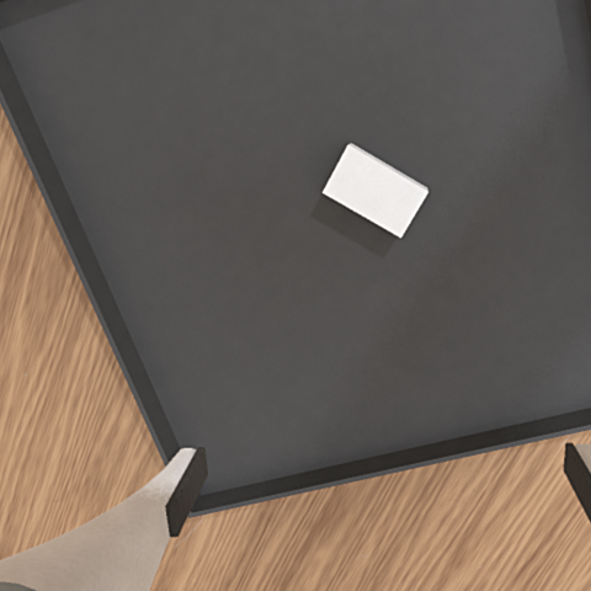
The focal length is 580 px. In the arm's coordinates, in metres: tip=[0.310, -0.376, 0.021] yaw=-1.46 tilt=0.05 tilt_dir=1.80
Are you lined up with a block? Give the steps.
Block: at (376, 190)
Going straight down, the gripper lands at: (396, 287)
Offset right in the picture ≈ -0.006 m
Offset up in the picture ≈ 0.038 m
Picture right, in the arm's axes = (cos(yaw), sin(yaw)) = (cos(-1.46), sin(-1.46)) = (0.111, -0.994)
Picture up, in the arm's axes = (-sin(yaw), cos(yaw)) = (0.994, 0.111)
Move = offset right × picture right + offset up × picture up = -0.006 × (0.111, -0.994) + 0.038 × (0.994, 0.111) = (0.037, 0.010) m
New position = tip + move = (0.310, -0.376) + (0.037, 0.010) = (0.347, -0.366) m
Distance to move = √(0.037² + 0.010²) = 0.038 m
Lined up (within 0.02 m)? 0.038 ≥ 0.02, so no
